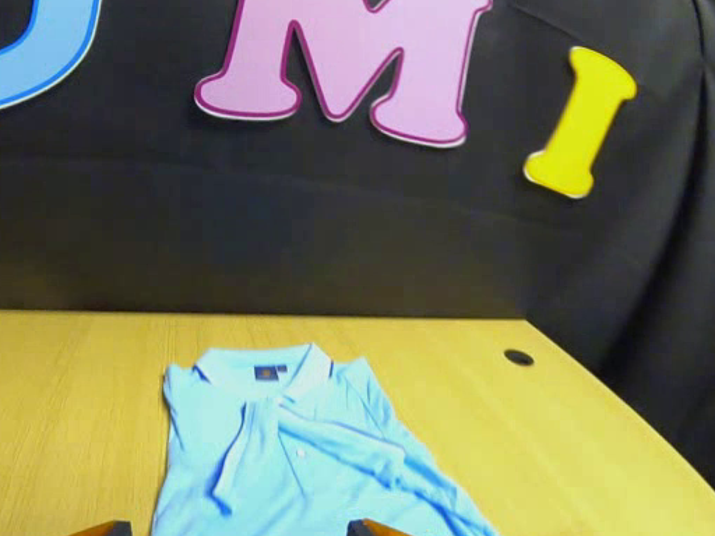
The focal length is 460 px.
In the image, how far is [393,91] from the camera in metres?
0.511

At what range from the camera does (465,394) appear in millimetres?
544

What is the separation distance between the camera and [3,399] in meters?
0.337

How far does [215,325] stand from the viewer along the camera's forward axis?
59.4 cm

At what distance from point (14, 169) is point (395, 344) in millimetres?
569

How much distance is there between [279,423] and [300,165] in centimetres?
33.4

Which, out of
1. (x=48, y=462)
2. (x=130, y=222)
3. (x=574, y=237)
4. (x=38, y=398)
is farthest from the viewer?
(x=574, y=237)

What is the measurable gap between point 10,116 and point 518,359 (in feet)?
2.582

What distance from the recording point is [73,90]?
0.374m

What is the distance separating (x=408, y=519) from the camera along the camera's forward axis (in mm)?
321

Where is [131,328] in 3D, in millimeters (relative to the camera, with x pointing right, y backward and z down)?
(-300, -538, 89)

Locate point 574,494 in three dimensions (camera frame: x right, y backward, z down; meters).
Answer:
(0.256, -0.388, 0.257)

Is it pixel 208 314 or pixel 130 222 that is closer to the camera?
pixel 130 222

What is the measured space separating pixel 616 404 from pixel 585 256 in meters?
0.314

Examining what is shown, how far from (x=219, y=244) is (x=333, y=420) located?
0.939 ft

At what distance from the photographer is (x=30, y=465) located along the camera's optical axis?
0.891ft

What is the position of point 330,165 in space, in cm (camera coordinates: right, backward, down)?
(-2.8, -53.6, -14.3)

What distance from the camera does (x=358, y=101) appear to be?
50.1 centimetres

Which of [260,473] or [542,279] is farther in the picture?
[542,279]

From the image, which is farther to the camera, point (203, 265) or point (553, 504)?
point (203, 265)

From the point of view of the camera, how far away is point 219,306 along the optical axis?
0.613 metres

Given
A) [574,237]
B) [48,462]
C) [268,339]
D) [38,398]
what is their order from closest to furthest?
1. [48,462]
2. [38,398]
3. [268,339]
4. [574,237]

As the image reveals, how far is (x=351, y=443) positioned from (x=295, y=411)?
93mm
